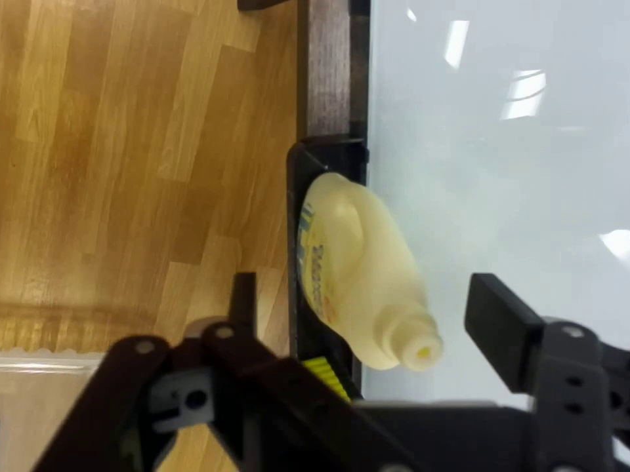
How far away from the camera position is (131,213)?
1.246ft

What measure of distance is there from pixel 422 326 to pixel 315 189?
0.260 feet

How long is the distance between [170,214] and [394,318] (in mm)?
290

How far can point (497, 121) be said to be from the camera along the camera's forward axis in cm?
20.8

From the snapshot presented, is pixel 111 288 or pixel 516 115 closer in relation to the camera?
pixel 516 115

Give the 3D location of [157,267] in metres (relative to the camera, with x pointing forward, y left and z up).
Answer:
(0.403, 0.135, -0.027)

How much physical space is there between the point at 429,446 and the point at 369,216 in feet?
0.291

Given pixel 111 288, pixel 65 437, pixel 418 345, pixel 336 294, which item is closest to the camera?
pixel 65 437

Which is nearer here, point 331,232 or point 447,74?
point 331,232

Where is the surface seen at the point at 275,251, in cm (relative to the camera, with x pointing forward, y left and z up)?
(43.3, 3.6, -1.4)

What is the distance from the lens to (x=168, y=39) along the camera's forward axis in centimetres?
34.3

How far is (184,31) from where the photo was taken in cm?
34.4

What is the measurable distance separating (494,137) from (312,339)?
0.123 meters

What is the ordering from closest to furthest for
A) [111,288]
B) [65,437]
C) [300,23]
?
[65,437] → [300,23] → [111,288]

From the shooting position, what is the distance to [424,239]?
0.730ft

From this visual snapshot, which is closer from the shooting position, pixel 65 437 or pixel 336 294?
pixel 65 437

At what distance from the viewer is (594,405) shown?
9.1cm

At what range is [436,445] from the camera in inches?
3.43

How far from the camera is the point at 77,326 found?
399 mm

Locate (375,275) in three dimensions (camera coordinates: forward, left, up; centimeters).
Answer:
(15.0, -1.8, -1.2)

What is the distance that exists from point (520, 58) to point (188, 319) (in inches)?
13.27

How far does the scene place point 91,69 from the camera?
13.11 inches

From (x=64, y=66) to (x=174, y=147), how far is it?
94mm
